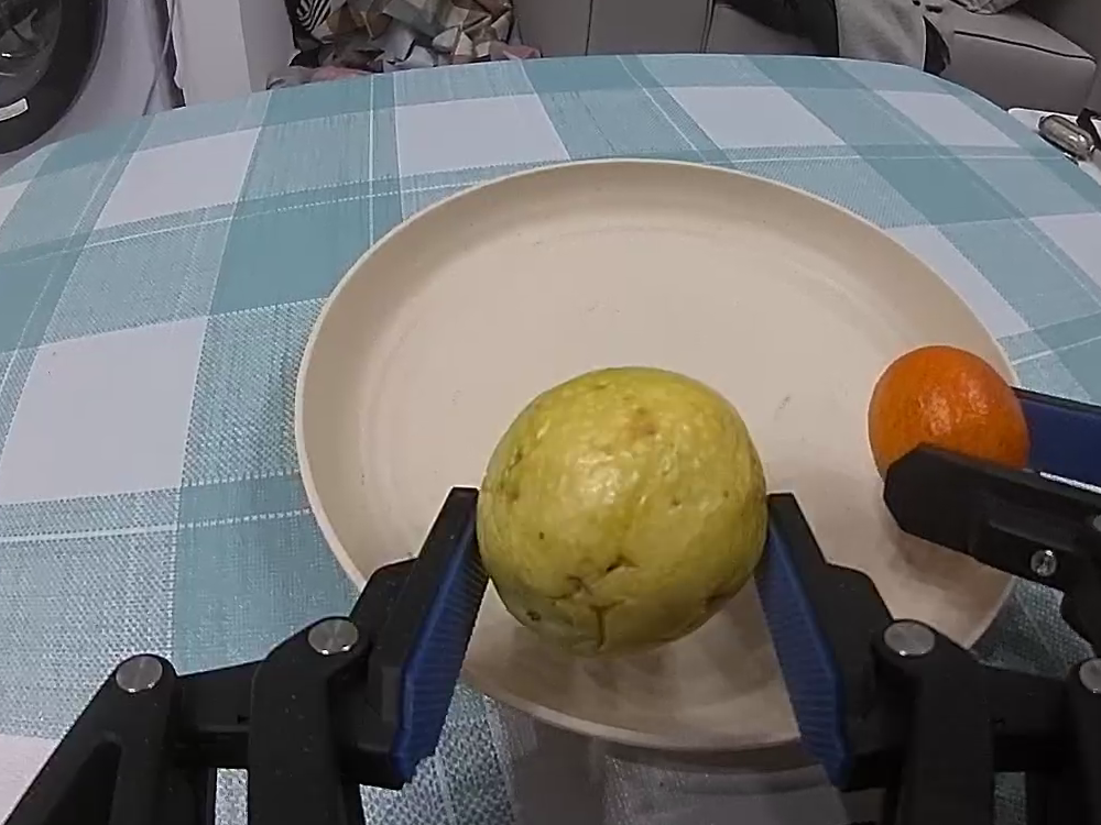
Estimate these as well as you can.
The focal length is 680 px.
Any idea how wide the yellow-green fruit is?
0.045 m
